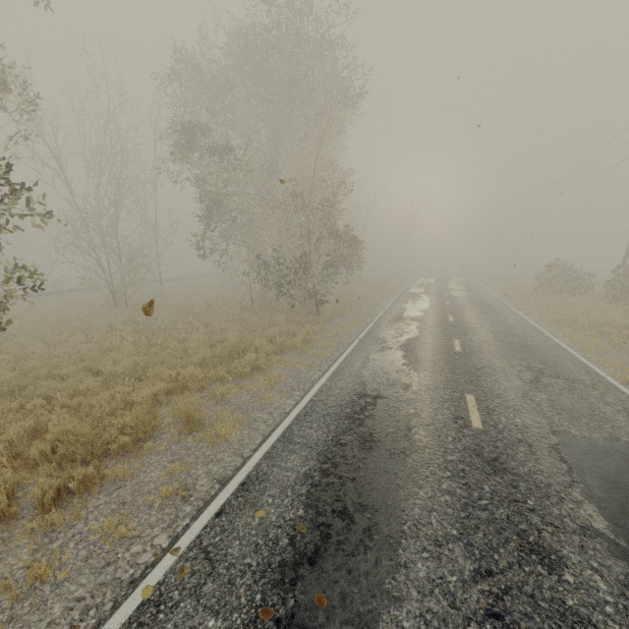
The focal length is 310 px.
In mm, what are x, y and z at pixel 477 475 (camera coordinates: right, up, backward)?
(2424, -2395, -4688)

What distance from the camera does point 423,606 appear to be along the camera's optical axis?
9.75 feet

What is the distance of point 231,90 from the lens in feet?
55.8

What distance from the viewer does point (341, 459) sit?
518cm

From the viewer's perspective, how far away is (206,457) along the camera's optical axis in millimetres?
5676

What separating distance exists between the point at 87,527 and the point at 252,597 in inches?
106

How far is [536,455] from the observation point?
5129 millimetres

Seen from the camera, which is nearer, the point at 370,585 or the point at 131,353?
the point at 370,585

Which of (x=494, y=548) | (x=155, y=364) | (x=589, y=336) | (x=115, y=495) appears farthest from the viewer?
(x=589, y=336)

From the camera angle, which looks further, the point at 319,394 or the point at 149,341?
the point at 149,341

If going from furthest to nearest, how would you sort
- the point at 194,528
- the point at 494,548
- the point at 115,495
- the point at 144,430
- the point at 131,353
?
the point at 131,353, the point at 144,430, the point at 115,495, the point at 194,528, the point at 494,548

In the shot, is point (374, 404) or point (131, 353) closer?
point (374, 404)

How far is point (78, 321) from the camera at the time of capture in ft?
53.5

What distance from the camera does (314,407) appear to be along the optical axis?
7.09 m

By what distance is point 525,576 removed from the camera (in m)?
3.22

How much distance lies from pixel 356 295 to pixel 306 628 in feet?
77.9

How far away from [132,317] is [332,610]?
54.9ft

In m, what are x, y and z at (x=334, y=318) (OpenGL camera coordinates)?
(1.12, -0.25, -17.55)

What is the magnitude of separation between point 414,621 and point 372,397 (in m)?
4.62

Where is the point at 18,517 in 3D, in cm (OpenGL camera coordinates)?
(-418, -287, -444)

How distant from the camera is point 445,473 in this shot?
475 cm

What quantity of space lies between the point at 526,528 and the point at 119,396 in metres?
8.67
